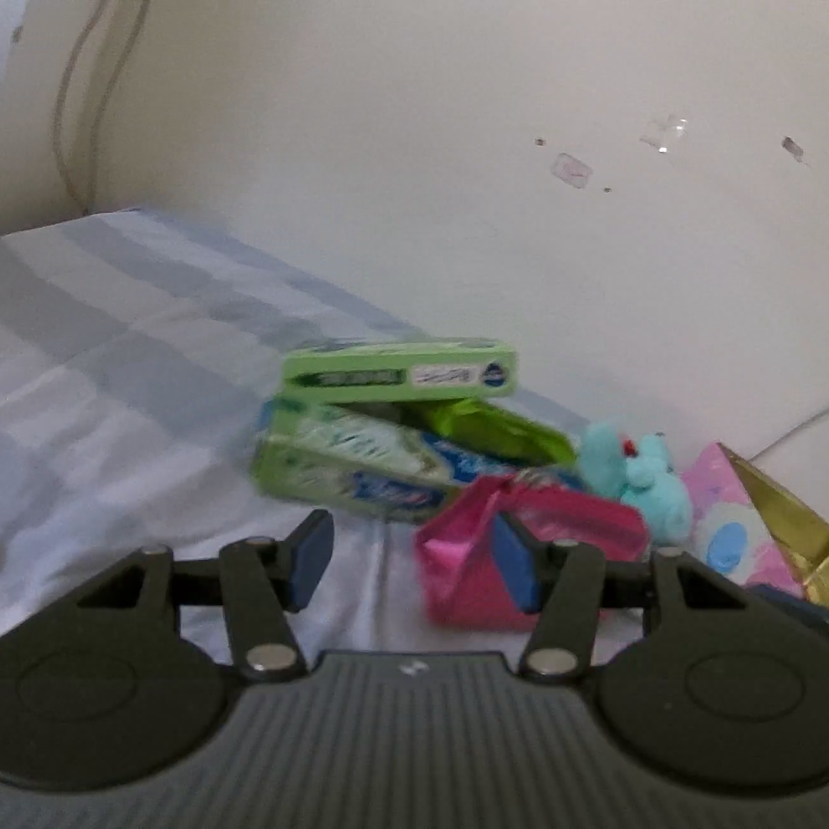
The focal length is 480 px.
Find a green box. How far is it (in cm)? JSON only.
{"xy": [398, 374], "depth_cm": 23.8}
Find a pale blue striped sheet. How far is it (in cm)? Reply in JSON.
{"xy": [73, 358], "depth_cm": 23.3}
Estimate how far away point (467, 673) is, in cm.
5.9
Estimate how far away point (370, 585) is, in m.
0.210
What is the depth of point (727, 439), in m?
0.482
